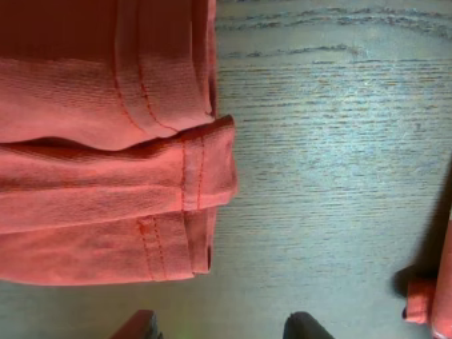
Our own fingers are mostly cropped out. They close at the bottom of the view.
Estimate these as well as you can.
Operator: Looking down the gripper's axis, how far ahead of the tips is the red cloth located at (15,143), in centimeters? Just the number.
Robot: 5.3
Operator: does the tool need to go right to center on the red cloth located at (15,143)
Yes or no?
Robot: No.
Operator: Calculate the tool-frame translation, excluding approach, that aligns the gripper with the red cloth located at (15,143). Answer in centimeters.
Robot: 6.4 to the left / 2.5 up
